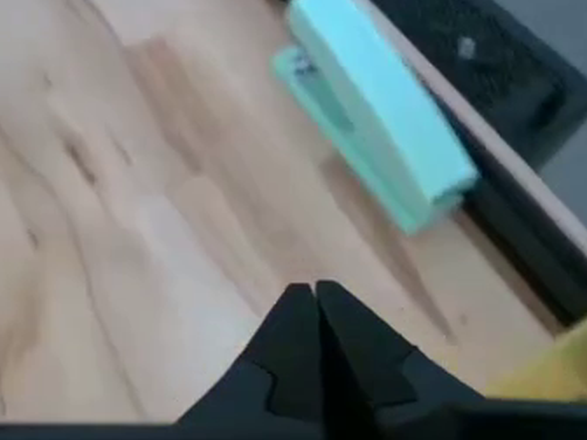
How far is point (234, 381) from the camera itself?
6.6 cm

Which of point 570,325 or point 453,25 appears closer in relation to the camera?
point 570,325

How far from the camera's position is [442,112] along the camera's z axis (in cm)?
29.6

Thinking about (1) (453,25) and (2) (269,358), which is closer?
(2) (269,358)

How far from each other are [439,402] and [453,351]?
200 millimetres

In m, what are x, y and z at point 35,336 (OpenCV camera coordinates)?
(-0.111, 0.050, 0.234)

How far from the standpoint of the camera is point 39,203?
0.261 m

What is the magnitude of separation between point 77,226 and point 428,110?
0.168 meters

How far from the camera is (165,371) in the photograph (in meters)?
0.234

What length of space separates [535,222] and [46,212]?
22.7 cm

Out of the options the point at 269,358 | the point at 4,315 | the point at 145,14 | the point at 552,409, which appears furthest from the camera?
the point at 145,14

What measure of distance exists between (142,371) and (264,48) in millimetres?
186

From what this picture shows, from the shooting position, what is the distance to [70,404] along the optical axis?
0.224 meters

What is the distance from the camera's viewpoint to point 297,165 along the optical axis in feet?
0.937

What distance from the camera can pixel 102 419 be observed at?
0.223m

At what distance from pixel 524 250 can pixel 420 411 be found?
224 mm

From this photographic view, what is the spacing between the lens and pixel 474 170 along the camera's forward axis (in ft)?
0.842

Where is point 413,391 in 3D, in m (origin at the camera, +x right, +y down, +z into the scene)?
(0.013, 0.019, 0.065)

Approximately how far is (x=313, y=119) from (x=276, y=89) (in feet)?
0.090

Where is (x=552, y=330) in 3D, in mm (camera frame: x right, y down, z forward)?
(113, 49, 260)

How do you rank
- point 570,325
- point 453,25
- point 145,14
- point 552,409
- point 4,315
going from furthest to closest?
point 453,25
point 145,14
point 570,325
point 4,315
point 552,409

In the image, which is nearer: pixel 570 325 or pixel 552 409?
pixel 552 409

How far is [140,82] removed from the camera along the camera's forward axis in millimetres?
297
